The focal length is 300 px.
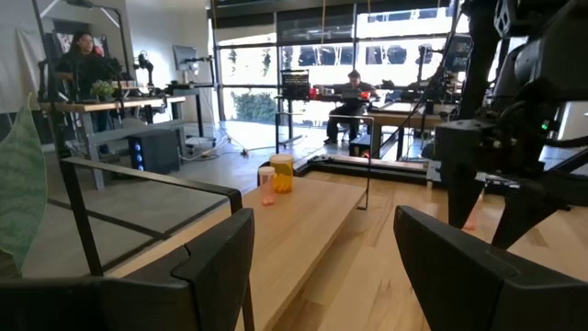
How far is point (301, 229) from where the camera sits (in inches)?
16.70

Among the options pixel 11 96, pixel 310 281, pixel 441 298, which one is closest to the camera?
pixel 441 298

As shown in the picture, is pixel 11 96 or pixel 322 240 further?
pixel 11 96

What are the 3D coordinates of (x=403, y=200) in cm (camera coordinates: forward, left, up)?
(62.7, -22.6, -6.8)

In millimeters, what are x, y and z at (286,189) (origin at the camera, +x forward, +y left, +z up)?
(554, 19, -39)

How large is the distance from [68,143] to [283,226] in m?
3.774

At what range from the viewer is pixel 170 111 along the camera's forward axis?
3535 mm

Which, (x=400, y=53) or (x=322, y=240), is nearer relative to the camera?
(x=322, y=240)

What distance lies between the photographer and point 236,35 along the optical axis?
168.39 inches

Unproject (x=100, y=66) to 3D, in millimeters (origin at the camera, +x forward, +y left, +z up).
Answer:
(2861, 1905, 990)

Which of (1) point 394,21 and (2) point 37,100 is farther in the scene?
(1) point 394,21

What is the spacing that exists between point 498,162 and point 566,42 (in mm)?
109

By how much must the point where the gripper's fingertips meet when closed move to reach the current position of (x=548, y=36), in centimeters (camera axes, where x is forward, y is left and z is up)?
(11.5, -18.2, 12.0)

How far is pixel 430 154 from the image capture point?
0.368m

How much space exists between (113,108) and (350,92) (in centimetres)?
246.0

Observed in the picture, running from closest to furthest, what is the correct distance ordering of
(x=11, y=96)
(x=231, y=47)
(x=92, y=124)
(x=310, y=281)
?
(x=310, y=281) < (x=92, y=124) < (x=11, y=96) < (x=231, y=47)

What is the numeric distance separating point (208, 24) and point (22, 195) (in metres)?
4.769

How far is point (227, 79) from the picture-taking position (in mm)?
4446

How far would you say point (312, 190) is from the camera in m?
0.566

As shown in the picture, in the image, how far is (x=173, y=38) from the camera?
3.963 metres

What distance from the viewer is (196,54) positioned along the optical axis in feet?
11.671

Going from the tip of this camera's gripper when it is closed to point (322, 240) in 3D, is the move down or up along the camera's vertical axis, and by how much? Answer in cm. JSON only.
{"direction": "down", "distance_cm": 7.6}

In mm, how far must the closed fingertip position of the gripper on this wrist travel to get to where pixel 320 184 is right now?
490

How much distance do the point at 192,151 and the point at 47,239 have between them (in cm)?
180.5

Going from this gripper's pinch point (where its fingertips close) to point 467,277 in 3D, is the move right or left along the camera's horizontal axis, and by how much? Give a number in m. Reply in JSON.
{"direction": "right", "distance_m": 0.028}

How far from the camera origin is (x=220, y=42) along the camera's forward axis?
4.374 meters

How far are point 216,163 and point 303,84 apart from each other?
4.900ft
